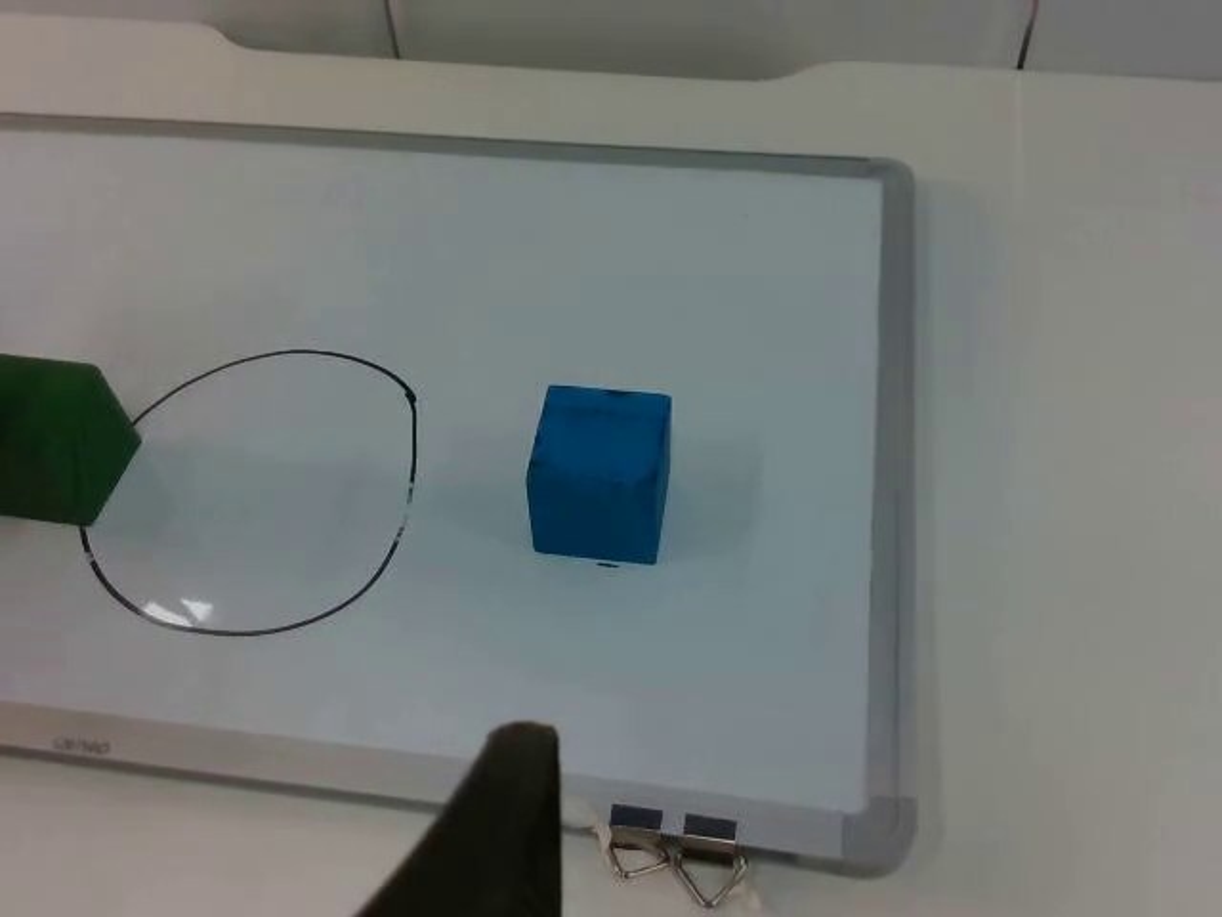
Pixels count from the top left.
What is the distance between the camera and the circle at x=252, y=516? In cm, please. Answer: 49.6 centimetres
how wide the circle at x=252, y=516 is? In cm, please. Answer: 13.1 centimetres
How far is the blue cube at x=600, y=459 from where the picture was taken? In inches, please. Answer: 17.3 inches
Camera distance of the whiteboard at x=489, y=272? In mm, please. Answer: 592 millimetres
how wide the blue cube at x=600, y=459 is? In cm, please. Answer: 5.3 centimetres
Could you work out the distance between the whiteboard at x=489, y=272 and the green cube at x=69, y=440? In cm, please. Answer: 21.7 centimetres
